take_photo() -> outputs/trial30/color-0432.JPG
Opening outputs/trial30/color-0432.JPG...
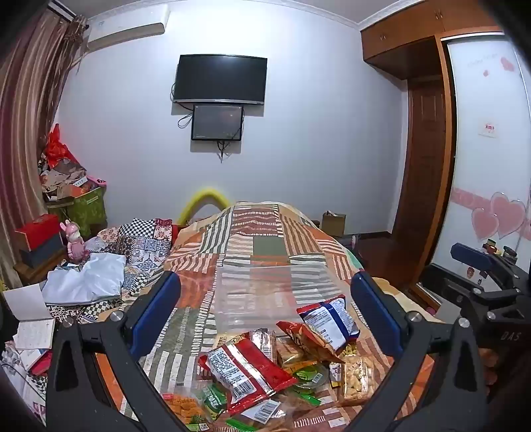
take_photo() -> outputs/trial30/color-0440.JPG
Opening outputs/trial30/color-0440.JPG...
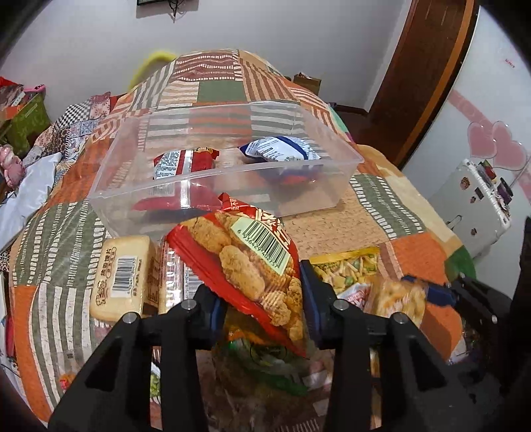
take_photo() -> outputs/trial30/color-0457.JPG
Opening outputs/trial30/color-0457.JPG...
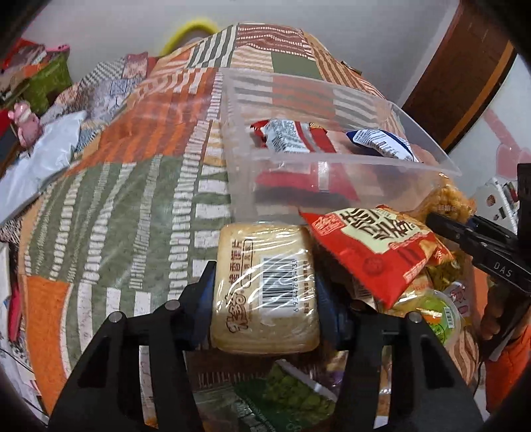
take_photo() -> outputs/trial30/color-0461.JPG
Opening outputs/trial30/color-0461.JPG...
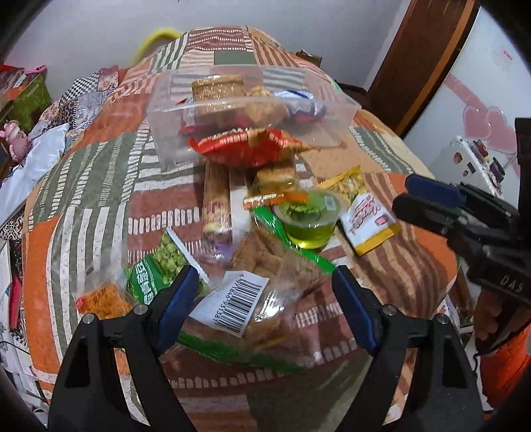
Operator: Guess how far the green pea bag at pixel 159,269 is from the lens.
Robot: 0.14 metres
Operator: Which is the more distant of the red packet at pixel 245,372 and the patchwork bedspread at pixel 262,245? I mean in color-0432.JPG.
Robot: the patchwork bedspread
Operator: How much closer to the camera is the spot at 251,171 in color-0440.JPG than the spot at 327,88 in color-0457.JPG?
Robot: 0.06 metres
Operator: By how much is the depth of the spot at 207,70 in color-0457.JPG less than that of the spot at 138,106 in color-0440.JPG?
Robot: 0.05 metres
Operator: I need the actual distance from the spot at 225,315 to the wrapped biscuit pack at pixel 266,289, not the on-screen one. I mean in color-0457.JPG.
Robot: 0.02 metres
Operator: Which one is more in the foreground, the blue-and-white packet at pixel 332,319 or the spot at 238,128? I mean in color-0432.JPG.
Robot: the blue-and-white packet at pixel 332,319
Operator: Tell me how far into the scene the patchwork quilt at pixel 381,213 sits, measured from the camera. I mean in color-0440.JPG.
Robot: 0.24 metres
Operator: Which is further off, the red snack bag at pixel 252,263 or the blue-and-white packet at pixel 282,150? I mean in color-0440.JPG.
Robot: the blue-and-white packet
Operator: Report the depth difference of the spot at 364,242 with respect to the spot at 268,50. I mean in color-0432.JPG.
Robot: 0.81 metres
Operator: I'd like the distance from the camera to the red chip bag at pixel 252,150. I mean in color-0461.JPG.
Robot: 0.15 metres
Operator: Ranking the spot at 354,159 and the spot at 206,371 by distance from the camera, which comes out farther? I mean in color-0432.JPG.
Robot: the spot at 354,159
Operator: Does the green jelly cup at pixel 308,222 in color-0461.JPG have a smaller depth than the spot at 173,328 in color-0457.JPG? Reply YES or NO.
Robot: NO
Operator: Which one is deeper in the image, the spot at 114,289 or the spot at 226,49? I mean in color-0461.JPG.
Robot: the spot at 226,49
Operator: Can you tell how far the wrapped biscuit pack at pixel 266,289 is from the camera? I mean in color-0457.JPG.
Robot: 0.09 metres
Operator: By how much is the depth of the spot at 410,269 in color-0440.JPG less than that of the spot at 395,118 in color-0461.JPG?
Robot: 1.46 metres
